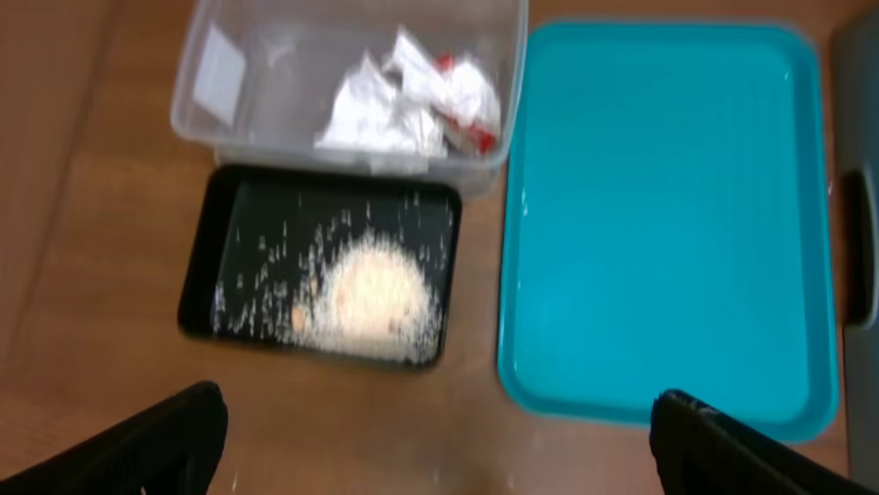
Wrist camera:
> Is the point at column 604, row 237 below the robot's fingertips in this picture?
no
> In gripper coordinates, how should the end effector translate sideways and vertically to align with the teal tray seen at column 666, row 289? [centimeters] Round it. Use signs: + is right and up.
[+22, -16]
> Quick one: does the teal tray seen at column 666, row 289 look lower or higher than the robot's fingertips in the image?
higher
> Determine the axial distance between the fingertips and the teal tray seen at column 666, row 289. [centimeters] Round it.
31
